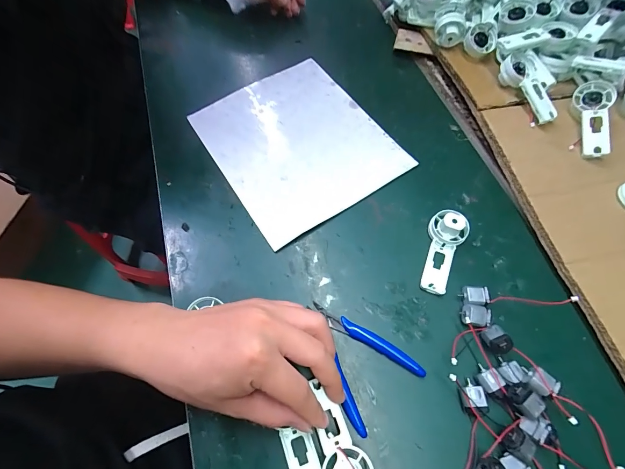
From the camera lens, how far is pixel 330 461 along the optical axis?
252 millimetres

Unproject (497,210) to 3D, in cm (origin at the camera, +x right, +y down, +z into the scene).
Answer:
(21.5, -2.8, 36.4)

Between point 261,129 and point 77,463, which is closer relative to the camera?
point 77,463

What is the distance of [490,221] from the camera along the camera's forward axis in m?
0.359

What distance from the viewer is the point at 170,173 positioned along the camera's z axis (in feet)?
1.310

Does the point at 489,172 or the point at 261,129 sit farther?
the point at 261,129

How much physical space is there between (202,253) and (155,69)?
0.353 meters

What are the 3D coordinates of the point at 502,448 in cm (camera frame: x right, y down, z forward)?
(15.7, 17.7, 25.9)

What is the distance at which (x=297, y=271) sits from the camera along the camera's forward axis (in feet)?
1.118

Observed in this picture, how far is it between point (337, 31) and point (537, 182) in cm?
39.3

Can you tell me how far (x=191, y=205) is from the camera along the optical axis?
1.239ft

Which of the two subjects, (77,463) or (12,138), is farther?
(12,138)

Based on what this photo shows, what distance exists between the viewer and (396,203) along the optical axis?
1.217 ft

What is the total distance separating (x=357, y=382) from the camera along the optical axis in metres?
0.295

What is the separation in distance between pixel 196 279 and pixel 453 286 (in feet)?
0.891

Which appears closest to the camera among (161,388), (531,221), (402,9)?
(161,388)

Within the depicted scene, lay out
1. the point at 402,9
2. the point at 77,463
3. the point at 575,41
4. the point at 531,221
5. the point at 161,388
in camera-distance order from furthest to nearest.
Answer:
1. the point at 402,9
2. the point at 575,41
3. the point at 531,221
4. the point at 77,463
5. the point at 161,388

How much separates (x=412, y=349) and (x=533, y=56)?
0.387 meters

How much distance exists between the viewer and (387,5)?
1.638 ft

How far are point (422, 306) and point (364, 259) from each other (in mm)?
76

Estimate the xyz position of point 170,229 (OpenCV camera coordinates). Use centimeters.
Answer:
(-16.5, -0.6, 36.3)

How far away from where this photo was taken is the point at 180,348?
0.750 ft

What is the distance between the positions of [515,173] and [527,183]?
0.65 inches
